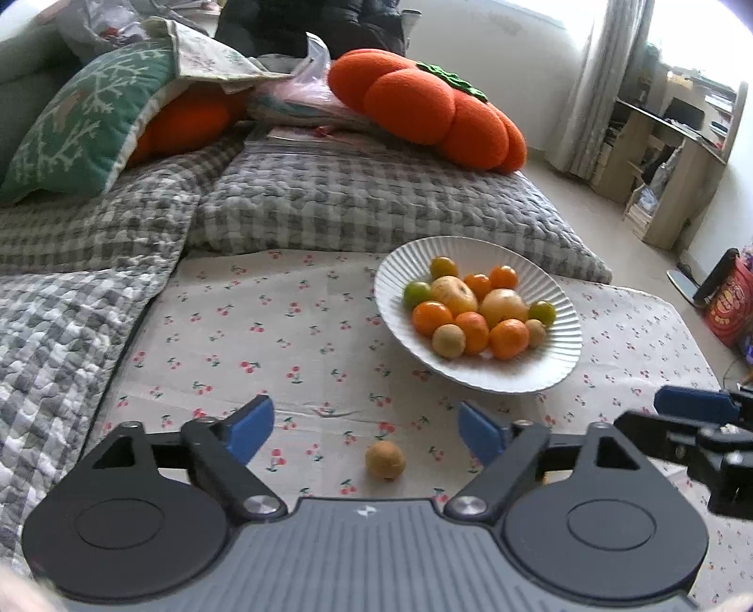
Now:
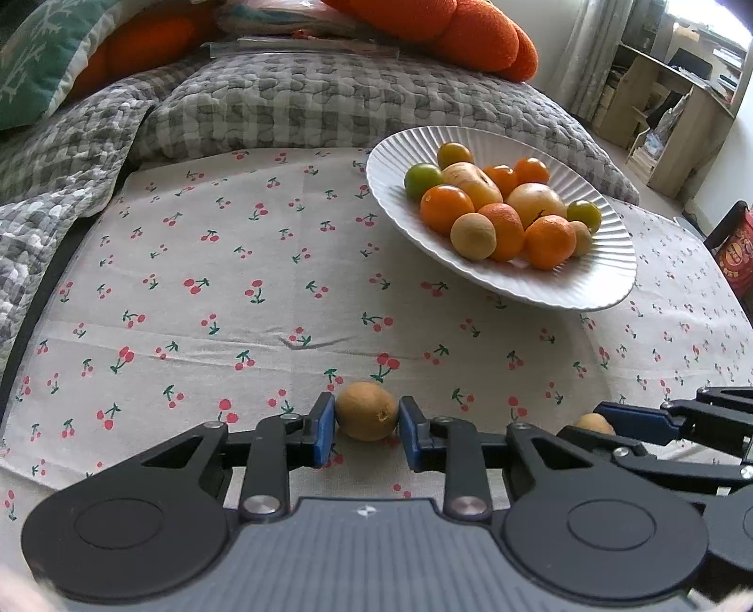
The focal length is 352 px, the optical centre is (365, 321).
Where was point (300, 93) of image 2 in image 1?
[323, 205]
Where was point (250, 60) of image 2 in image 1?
[280, 163]
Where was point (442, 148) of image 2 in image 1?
[434, 260]
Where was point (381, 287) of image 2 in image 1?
[384, 374]
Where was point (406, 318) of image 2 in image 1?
[400, 397]
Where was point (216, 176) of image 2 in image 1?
[257, 273]
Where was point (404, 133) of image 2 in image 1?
[404, 247]
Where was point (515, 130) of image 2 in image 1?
[498, 231]
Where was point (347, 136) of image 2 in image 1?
[360, 242]
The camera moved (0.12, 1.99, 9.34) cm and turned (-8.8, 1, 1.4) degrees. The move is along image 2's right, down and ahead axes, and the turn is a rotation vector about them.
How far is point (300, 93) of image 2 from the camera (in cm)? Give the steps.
Same point in image 1: (323, 205)
Lens distortion: too large to triangulate
Depth by eye: about 27.6 cm
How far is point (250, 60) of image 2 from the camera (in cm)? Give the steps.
Same point in image 1: (280, 163)
Lens distortion: too large to triangulate
Depth by eye: about 30.3 cm
